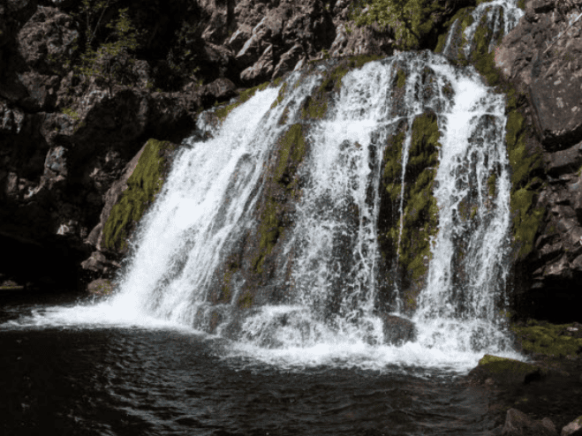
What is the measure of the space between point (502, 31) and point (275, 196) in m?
10.7

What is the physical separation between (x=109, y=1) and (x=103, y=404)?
16069mm

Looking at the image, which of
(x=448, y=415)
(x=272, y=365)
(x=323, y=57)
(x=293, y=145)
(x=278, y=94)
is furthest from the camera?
(x=323, y=57)

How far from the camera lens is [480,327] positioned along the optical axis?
385 inches

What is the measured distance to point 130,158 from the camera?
56.6 ft

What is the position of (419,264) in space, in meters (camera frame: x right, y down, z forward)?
(2.97, 1.05, 11.04)

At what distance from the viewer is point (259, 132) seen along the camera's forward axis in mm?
15734

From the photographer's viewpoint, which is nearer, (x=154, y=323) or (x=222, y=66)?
(x=154, y=323)

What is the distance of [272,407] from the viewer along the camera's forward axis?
6.89 m

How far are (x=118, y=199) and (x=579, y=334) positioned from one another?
13.8 meters

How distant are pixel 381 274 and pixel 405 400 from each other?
4.32 m

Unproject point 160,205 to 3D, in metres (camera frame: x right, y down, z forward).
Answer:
(-4.24, -0.44, 15.76)

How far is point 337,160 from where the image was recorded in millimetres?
12619

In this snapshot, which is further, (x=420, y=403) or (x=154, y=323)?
(x=154, y=323)

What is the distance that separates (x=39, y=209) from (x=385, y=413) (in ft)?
46.2

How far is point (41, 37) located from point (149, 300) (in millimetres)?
10202

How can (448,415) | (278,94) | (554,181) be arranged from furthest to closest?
(278,94), (554,181), (448,415)

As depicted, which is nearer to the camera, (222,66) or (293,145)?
(293,145)

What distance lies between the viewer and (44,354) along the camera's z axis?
9167 millimetres

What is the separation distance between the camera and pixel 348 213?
1181 centimetres

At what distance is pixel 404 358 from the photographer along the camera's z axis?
890cm

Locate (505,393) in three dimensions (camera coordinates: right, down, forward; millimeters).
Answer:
(3166, 2569, 7170)

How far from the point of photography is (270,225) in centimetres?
1246
